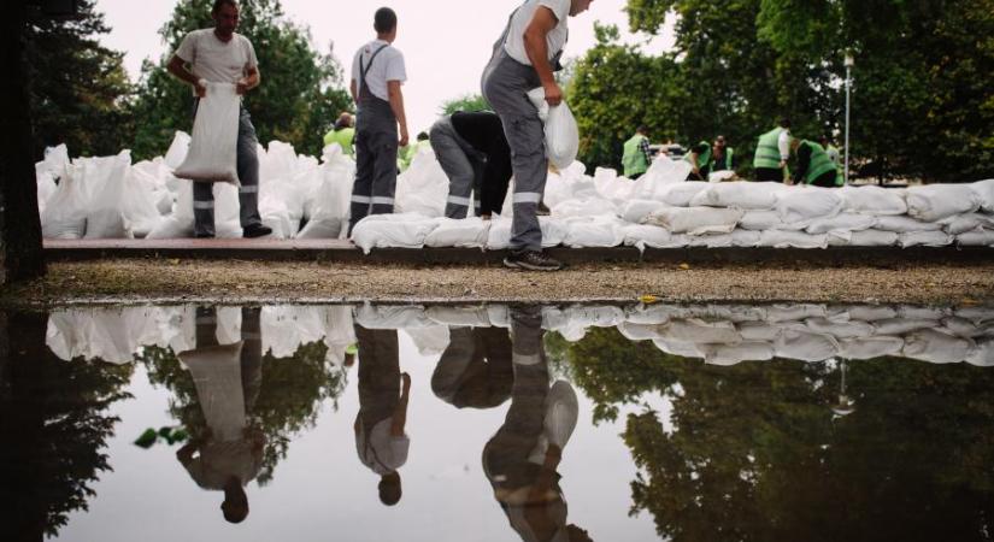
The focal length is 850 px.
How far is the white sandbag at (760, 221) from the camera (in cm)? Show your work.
Opposite edges: (739, 221), (781, 221)
Actual span: about 33.6 cm
Span in the image = 781 - 739 = 42 px
Depth = focal length * actual span / span in the image = 850 * 33.6 / 42 = 680.0 cm
